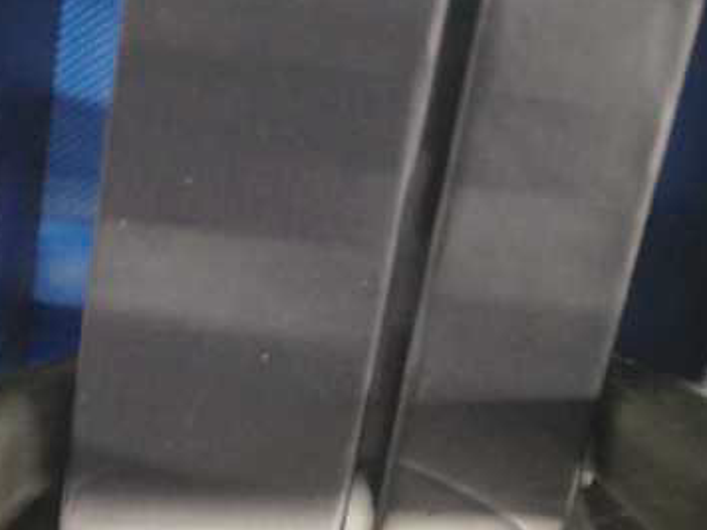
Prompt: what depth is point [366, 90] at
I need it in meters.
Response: 0.122 meters

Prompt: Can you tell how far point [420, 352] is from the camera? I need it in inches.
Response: 5.2 inches

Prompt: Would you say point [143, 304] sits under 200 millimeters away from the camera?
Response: yes

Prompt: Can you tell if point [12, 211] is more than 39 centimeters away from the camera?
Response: no

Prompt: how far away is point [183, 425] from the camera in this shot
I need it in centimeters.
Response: 13.1 centimeters

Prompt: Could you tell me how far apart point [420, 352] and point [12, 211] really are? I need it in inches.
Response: 3.7 inches

